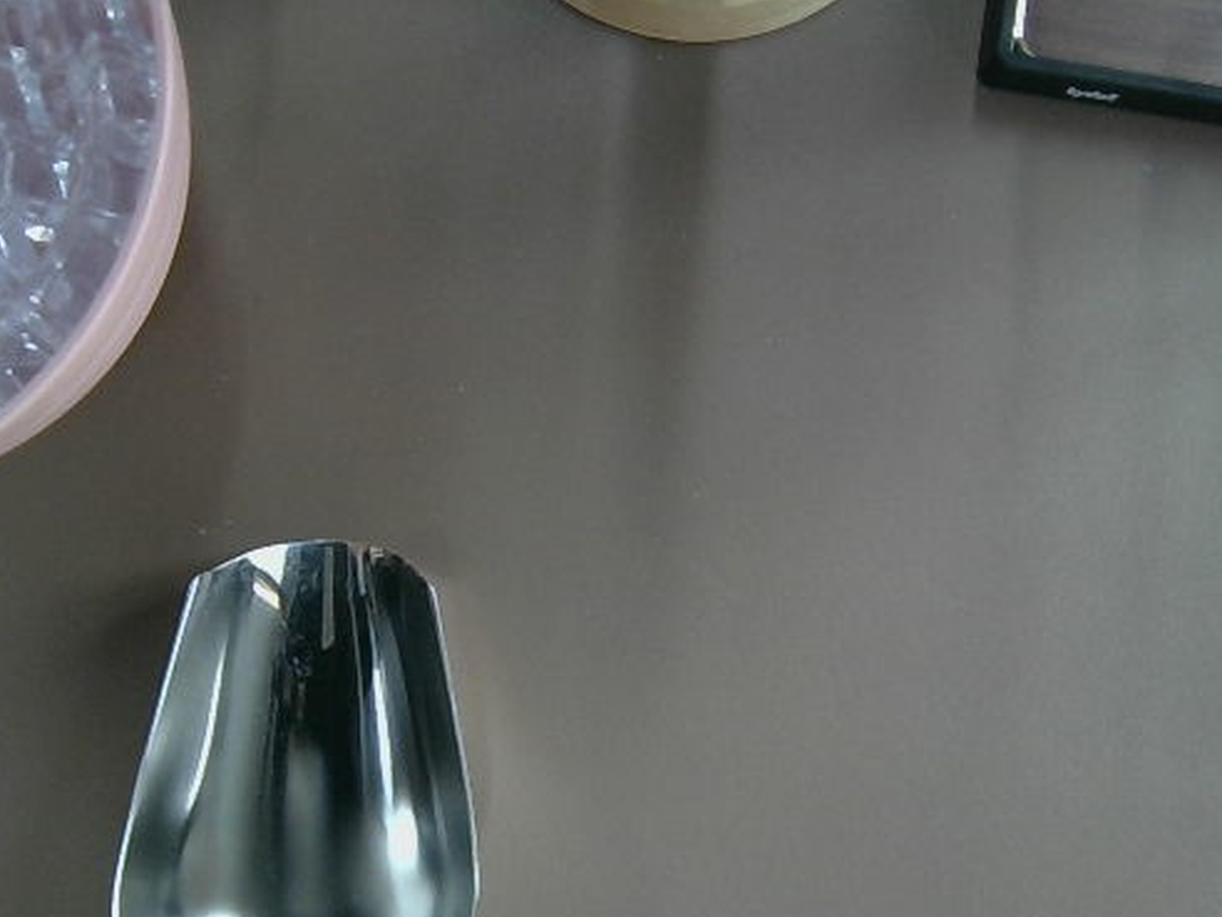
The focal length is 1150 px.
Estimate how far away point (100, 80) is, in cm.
29.2
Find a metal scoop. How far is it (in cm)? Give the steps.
Pixel: (299, 868)
Edge pixels: (129, 812), (474, 881)
Size in pixels = √((474 - 129)² + (881 - 812)²) = 352 px
True size ≈ 9.6 cm
Depth = focal length · true size / size in pixels = 1150 · 9.6 / 352 = 31.4 cm
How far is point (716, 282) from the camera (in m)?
0.353
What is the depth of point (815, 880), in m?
0.352
